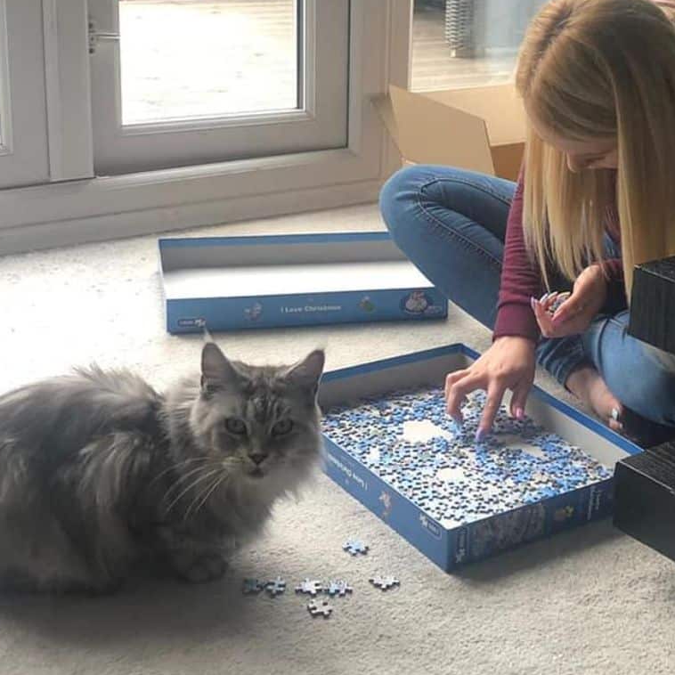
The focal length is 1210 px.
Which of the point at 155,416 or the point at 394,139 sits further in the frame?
the point at 394,139

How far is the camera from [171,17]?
109 inches

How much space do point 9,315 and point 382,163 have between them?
1.11 m

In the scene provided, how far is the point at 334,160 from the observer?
298cm

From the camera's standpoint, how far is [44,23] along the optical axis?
8.31 ft

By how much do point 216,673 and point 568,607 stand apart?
1.41ft

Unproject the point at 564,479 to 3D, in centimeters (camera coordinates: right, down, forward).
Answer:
(31, 20, 168)

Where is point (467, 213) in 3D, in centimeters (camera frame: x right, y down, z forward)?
(23, -22, 209)

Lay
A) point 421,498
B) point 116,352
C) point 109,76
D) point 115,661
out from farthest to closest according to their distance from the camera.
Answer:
point 109,76 > point 116,352 > point 421,498 > point 115,661

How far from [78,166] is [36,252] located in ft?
0.70

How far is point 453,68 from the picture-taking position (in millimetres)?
3127

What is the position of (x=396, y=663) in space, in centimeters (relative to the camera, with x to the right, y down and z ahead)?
(7, 37, 137)

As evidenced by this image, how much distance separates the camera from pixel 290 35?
2.90 meters

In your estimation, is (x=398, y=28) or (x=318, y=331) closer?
(x=318, y=331)

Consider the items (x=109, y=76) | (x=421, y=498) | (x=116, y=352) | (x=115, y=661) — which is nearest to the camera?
(x=115, y=661)

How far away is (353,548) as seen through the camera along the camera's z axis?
157 centimetres

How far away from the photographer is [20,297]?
7.81ft

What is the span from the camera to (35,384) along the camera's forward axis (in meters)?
1.50

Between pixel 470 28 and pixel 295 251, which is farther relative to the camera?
pixel 470 28

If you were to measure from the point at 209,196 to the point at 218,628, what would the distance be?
5.15 feet

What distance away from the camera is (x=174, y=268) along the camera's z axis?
2.42 metres

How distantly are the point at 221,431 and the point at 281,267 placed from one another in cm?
107

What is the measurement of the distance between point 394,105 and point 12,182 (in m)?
0.88
